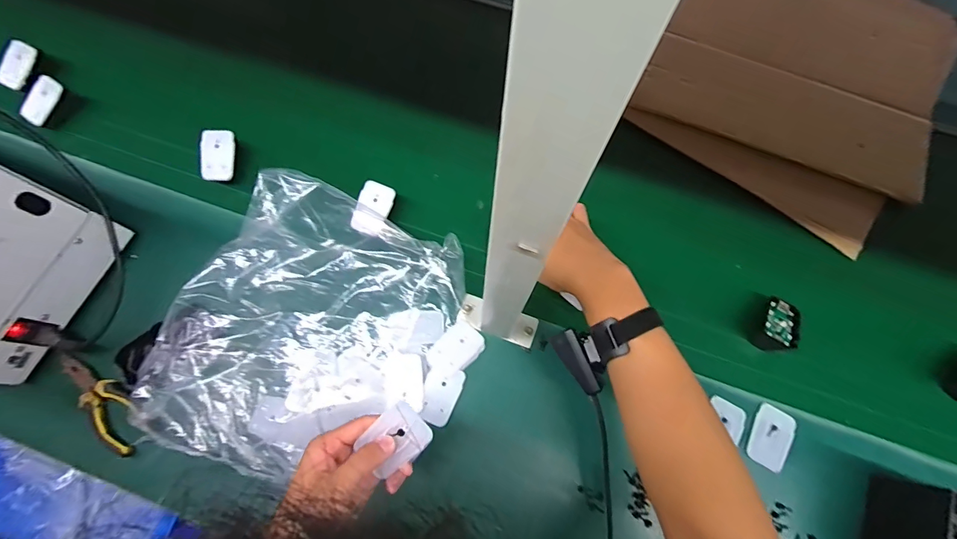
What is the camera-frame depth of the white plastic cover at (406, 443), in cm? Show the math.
Opposite edges: (426, 423), (374, 476)
Real size across the view ≈ 6.5 cm
Size in pixels = √((426 − 374)² + (476 − 423)²) = 74 px
Focal length ≈ 410 px
Depth = focal length × real size / size in pixels = 410 × 6.5 / 74 = 36.0 cm
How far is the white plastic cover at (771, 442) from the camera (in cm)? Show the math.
Opposite edges: (781, 410), (761, 465)
Real size across the view ≈ 6.8 cm
Size in pixels = √((781 − 761)² + (465 − 410)²) = 59 px
Depth = focal length × real size / size in pixels = 410 × 6.8 / 59 = 47.3 cm
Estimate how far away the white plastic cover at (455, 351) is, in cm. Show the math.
Opposite edges: (427, 376), (475, 329)
Real size across the view ≈ 8.2 cm
Size in pixels = √((475 − 427)² + (376 − 329)²) = 67 px
Depth = focal length × real size / size in pixels = 410 × 8.2 / 67 = 50.2 cm
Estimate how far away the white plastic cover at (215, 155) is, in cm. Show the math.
Opposite edges: (217, 129), (217, 181)
Real size across the view ≈ 7.1 cm
Size in pixels = 181 − 129 = 52 px
Depth = focal length × real size / size in pixels = 410 × 7.1 / 52 = 56.0 cm
